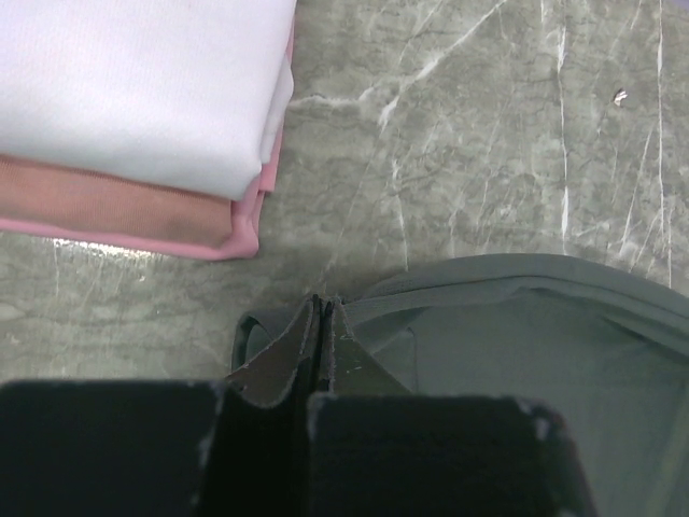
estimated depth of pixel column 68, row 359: 7in
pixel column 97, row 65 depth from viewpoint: 5in
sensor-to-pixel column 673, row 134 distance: 13in
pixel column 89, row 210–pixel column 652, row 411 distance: 15in
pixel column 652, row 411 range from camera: 12in
